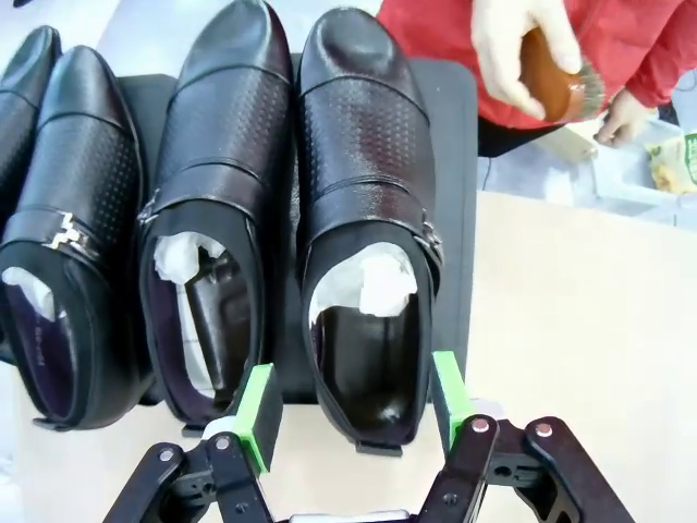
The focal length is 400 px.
* **distance from camera to the stand near (459, 197):** 26.3 cm.
* **dist the spot at (422, 105) to the stand near (459, 197):** 7.8 cm.
* **range to the spot at (195, 100):** 19.0 cm.
* **the spot at (145, 434) vs the spot at (422, 105) closest:** The spot at (422, 105).
